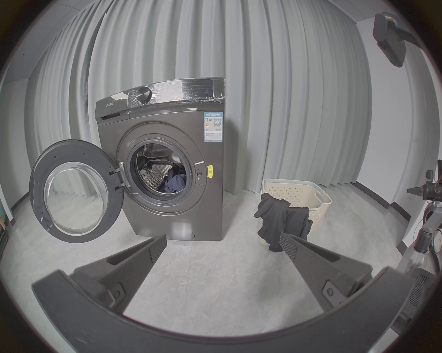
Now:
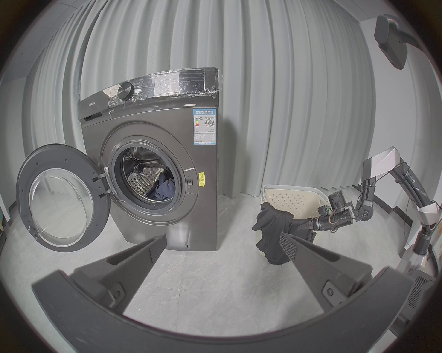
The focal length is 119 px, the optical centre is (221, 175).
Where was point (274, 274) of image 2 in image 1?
[275, 261]
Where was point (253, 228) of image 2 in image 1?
[255, 215]
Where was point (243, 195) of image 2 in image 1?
[245, 191]
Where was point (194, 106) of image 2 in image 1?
[204, 109]
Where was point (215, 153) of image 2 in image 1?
[221, 150]
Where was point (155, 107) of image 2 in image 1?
[171, 110]
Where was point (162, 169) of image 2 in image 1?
[170, 166]
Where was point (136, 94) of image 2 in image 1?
[154, 97]
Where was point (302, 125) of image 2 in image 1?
[299, 124]
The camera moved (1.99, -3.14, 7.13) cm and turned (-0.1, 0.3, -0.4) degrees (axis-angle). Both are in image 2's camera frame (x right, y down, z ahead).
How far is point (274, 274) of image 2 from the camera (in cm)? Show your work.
Match in image 1: (275, 261)
Lens distortion: too large to triangulate
Depth ~ 48.1 cm
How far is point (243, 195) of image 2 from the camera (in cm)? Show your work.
Match in image 1: (245, 191)
Lens distortion: small
With the camera's turn undone = (245, 191) rotated by (0.1, -0.3, 0.4) degrees = (244, 191)
Disparity in y = 191 - 195 = -4 px, too small to triangulate
Depth ~ 118.3 cm
